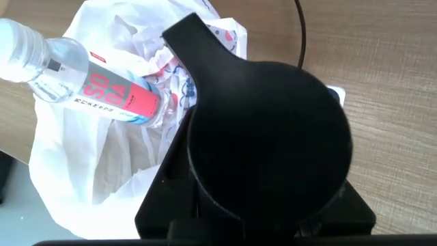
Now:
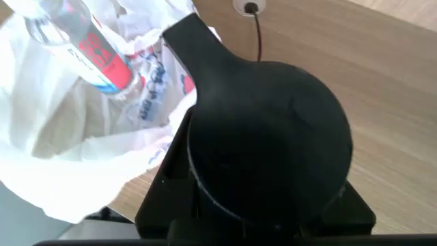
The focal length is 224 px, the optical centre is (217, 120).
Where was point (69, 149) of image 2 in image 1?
[122, 185]
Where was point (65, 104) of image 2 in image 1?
[109, 140]
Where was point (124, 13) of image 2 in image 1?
[136, 31]
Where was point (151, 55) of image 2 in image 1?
[177, 67]
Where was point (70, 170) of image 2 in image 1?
[121, 215]
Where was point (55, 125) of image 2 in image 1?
[106, 163]
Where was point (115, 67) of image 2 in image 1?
[135, 97]
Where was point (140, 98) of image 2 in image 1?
[176, 118]
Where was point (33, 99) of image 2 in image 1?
[81, 143]
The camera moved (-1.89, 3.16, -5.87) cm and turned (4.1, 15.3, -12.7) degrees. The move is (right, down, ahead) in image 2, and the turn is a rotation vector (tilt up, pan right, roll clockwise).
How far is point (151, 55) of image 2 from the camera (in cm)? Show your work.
In image 1: (177, 67)
Lens distortion: small
Corrected for the turn = (177, 67) rotated by (-4.1, -15.3, 12.7) degrees = (125, 65)
Disparity in x = 125 - 151 = -26 px
Pixels from centre = 125 - 217 = -92 px
Depth = (focal length × move right - pixels from centre × move ahead) / disparity = (224 × (-1.89) - (-92) × (-5.87)) / (-26) = (-423.36 - 540.04) / (-26) = -963.4 / (-26) = 37.1 cm
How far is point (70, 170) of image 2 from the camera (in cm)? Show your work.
In image 1: (121, 215)
Lens distortion: small
Corrected for the turn = (121, 215) rotated by (-4.1, -15.3, 12.7) degrees = (7, 218)
Disparity in x = 7 - 70 = -63 px
Pixels from centre = 7 - 217 = -210 px
Depth = (focal length × move right - pixels from centre × move ahead) / disparity = (224 × (-1.89) - (-210) × (-5.87)) / (-63) = (-423.36 - 1232.7) / (-63) = -1656.06 / (-63) = 26.3 cm
